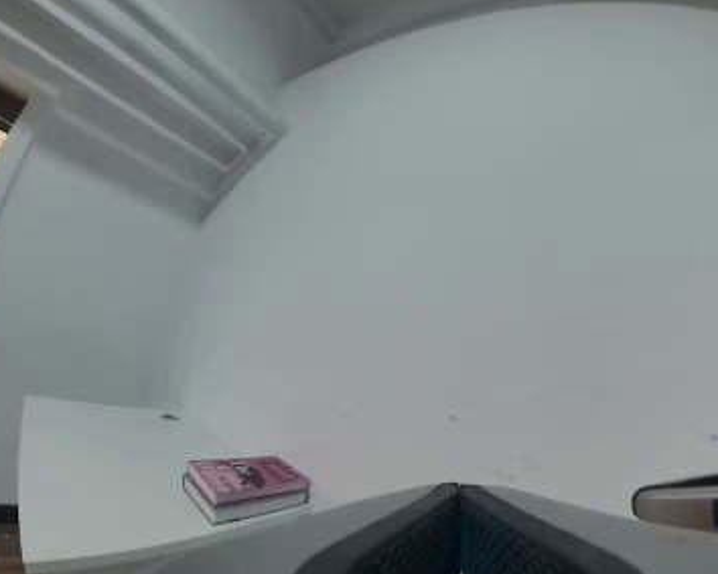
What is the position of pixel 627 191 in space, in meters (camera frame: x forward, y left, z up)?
(0.470, -0.529, 0.226)

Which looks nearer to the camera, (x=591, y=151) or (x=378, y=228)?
(x=591, y=151)

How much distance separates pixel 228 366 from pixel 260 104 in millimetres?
1124

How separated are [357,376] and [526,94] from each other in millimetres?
889

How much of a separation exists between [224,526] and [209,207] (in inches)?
63.00

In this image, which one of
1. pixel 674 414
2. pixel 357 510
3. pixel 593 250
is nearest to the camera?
pixel 357 510

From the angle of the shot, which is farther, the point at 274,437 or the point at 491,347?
the point at 274,437

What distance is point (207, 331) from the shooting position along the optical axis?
50.14 inches

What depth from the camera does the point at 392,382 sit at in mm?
658

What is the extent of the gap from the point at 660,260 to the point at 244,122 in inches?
68.76

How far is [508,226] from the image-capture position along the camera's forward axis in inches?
24.23

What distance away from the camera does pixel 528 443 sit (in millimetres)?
436

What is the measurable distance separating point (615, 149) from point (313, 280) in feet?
2.837

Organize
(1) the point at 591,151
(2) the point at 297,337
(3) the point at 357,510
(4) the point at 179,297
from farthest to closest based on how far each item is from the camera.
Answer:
(4) the point at 179,297 > (2) the point at 297,337 > (1) the point at 591,151 > (3) the point at 357,510

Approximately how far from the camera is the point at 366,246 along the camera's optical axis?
856 mm

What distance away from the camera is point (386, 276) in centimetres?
77.4

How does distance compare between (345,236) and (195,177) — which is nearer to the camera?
(345,236)

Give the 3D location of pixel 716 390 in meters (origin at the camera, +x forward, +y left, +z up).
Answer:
(0.256, -0.568, -0.152)

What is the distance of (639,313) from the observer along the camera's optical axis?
0.387 m

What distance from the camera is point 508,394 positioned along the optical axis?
49.3 cm

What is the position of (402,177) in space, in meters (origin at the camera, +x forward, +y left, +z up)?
(0.874, -0.113, 0.316)

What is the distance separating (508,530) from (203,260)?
168.1cm

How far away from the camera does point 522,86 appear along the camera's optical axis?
74.6 centimetres
